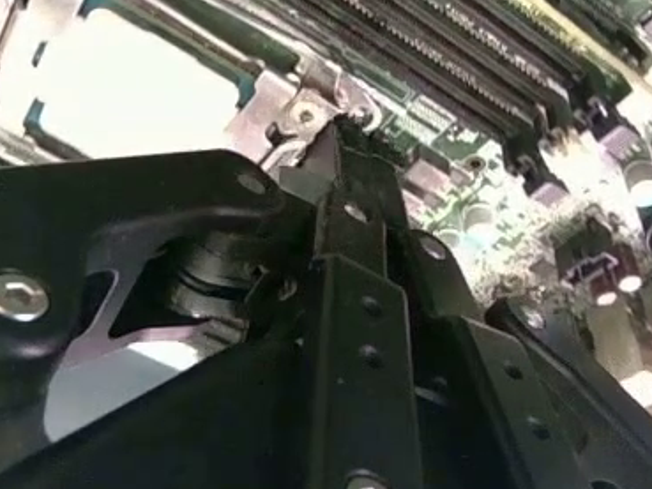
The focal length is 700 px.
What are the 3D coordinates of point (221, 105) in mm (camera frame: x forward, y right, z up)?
(163, -25, 33)

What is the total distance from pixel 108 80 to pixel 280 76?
0.04m

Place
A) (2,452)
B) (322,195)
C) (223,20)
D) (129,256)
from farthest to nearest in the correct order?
(223,20), (322,195), (129,256), (2,452)

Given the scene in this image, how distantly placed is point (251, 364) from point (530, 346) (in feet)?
0.16

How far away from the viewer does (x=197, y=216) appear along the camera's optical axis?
9.8cm

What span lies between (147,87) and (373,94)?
0.05 m

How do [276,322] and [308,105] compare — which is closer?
[276,322]

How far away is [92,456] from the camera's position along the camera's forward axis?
63mm

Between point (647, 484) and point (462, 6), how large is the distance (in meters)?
0.10

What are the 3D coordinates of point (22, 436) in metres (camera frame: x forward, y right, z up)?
(0.069, -0.030, -0.019)

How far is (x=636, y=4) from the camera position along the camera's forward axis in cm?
14.3

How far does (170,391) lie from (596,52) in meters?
0.12

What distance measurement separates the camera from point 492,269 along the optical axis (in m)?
0.20

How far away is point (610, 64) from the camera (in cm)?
15.0

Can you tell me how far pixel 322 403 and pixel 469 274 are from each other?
5.59 inches

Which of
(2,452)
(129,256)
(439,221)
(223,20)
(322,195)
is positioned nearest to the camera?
(2,452)

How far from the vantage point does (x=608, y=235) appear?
0.19 metres

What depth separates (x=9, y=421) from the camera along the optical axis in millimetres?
70

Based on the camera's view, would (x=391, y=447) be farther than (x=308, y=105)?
No

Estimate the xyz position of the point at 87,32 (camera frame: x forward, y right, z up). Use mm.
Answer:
(151, -53, 47)

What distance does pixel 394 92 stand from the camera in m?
0.17

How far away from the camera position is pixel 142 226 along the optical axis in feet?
0.30
